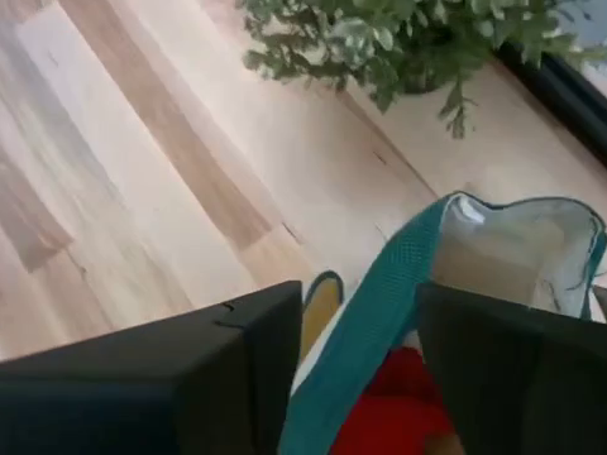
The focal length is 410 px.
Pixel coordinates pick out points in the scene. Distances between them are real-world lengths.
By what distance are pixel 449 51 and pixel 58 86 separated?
0.303m

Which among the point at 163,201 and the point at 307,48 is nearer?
the point at 307,48

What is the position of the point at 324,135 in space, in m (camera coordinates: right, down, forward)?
(0.015, -0.065, 0.290)

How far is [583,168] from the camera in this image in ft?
0.850

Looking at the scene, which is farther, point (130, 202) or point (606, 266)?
point (130, 202)

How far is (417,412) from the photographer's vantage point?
241mm

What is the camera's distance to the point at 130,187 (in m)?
0.305

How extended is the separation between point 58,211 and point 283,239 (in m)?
0.172

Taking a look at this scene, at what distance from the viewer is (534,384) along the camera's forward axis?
5.9 centimetres

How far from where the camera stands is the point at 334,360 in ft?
0.434

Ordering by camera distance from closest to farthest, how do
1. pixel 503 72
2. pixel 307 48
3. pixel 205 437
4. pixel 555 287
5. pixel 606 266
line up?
pixel 205 437 → pixel 555 287 → pixel 307 48 → pixel 606 266 → pixel 503 72

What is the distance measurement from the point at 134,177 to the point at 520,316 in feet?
0.958

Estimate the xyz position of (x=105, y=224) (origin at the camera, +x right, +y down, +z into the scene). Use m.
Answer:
(-0.143, -0.002, 0.303)

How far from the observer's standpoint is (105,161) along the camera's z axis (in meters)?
0.313

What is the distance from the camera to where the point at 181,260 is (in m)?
0.289

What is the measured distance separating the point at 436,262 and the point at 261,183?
7.01 inches

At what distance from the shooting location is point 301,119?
295mm

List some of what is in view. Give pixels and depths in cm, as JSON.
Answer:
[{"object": "red glove", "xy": [391, 408], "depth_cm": 24.4}]
